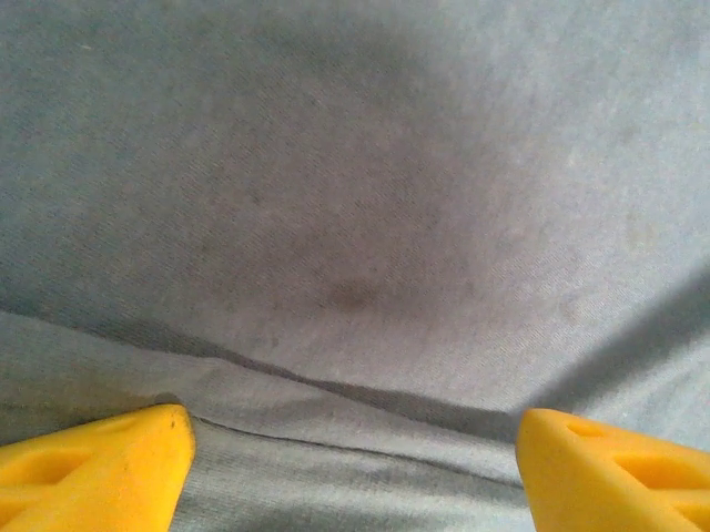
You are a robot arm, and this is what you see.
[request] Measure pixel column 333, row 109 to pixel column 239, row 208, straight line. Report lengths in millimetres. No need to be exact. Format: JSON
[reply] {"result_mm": 30}
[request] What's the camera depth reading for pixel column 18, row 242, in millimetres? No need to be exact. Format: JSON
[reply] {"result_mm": 76}
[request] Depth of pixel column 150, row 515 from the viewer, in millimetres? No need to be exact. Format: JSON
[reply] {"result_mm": 79}
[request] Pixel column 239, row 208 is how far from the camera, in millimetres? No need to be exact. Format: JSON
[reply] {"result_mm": 90}
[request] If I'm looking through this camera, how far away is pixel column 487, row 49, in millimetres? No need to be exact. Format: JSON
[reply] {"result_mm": 107}
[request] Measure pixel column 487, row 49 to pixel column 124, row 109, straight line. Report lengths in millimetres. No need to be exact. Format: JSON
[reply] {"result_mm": 84}
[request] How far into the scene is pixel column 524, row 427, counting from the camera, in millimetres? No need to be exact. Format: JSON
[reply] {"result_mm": 92}
